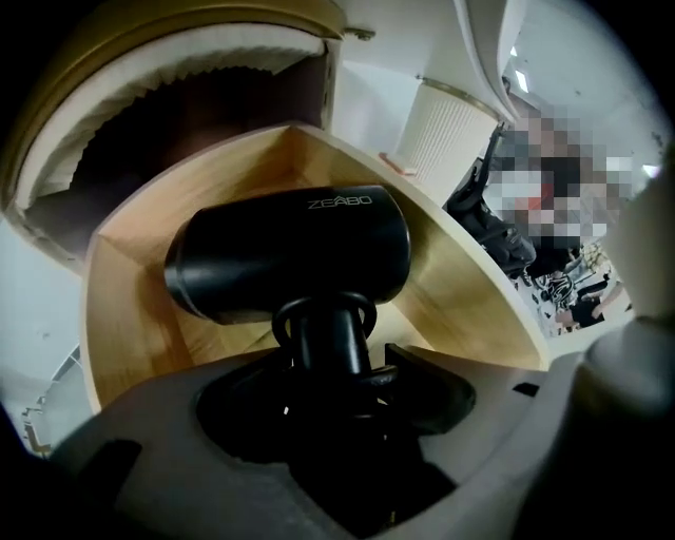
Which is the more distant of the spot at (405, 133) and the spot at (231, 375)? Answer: The spot at (405, 133)
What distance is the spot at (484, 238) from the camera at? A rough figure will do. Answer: 81cm
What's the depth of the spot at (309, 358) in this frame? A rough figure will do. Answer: 9cm
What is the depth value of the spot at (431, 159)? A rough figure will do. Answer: 43cm
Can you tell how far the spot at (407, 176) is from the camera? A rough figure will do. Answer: 48cm
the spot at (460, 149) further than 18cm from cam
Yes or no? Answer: Yes
